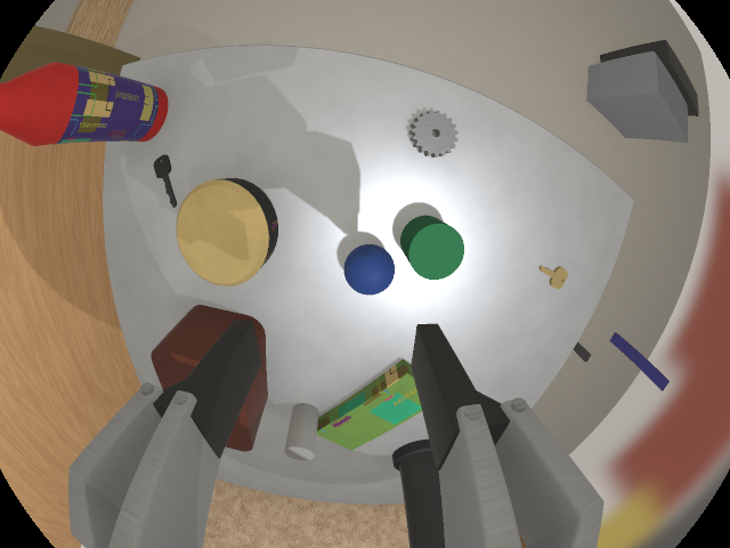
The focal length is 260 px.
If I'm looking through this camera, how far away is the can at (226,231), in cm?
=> The camera is 16.8 centimeters from the can at (226,231).
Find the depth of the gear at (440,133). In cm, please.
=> 17.0 centimeters.
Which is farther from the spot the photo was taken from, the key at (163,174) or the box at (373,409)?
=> I'd go with the box.
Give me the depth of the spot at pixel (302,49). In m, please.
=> About 0.148 meters.
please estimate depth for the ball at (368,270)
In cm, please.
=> The ball at (368,270) sits about 18.1 centimeters away.
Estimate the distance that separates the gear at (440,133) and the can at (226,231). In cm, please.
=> Straight line: 17.6 centimeters.
